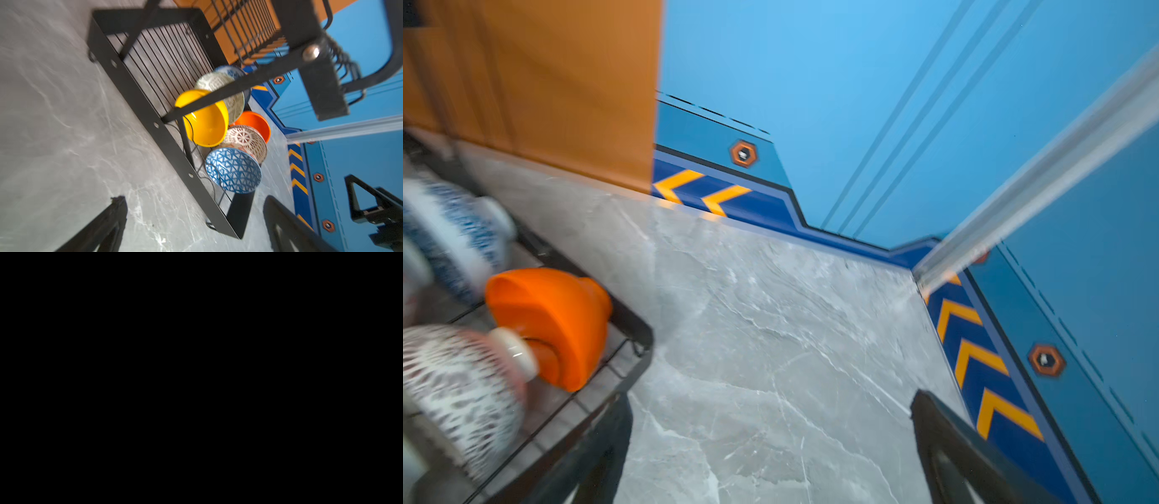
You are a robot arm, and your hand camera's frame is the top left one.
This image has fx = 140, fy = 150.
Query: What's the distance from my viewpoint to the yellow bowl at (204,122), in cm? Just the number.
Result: 29.5
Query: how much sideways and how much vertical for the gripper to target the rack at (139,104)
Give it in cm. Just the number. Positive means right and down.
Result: (-8.6, -1.4)
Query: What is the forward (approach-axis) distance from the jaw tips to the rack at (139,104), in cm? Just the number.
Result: 14.7
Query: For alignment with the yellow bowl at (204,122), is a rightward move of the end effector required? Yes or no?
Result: Yes.
